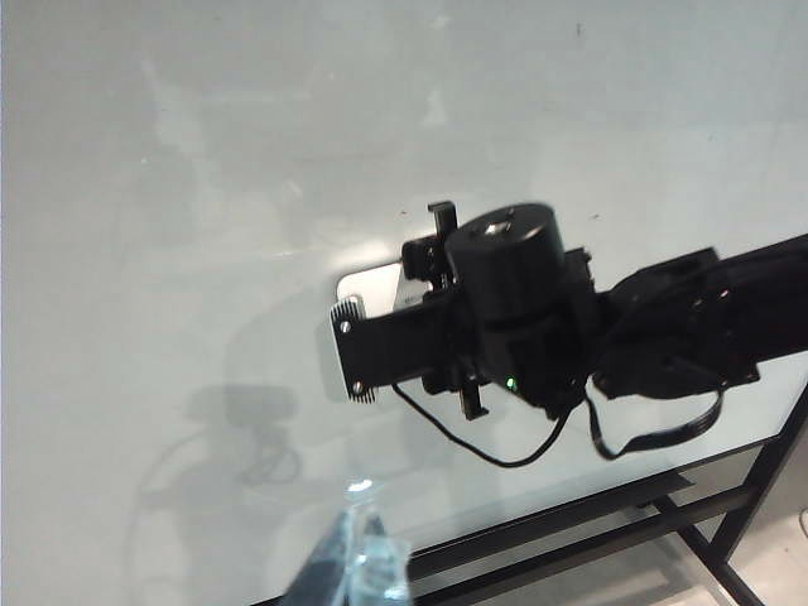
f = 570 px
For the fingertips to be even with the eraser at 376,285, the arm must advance 0.397m.
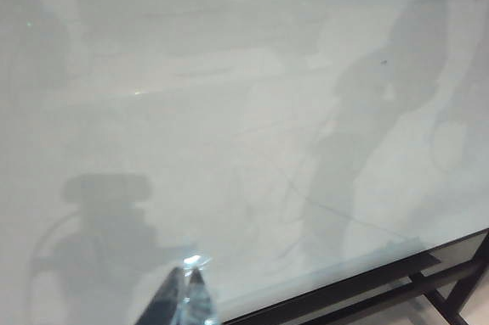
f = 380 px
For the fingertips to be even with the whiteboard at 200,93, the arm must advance 0.310m.
